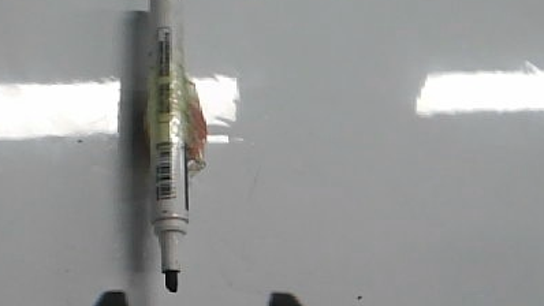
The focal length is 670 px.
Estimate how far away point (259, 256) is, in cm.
28.4
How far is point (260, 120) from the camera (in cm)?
30.7
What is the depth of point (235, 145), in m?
0.297
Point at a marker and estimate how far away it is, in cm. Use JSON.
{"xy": [170, 90], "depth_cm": 26.5}
